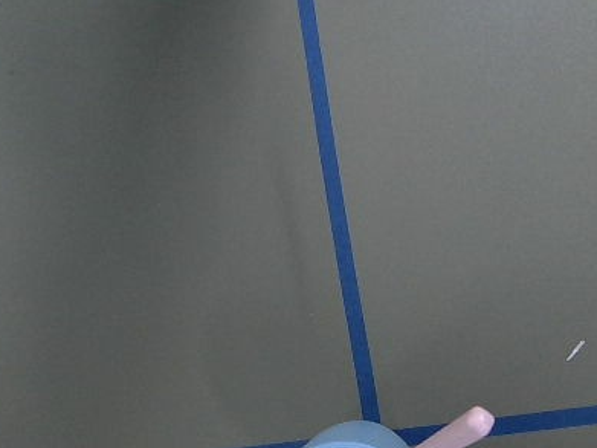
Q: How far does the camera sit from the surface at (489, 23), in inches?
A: 16.4
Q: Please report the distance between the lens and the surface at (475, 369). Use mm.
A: 406
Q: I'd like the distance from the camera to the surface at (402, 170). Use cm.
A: 42.0
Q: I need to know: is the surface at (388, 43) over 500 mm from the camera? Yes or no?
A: no
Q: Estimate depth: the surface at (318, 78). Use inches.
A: 17.0
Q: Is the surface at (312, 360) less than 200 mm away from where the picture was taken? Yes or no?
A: no
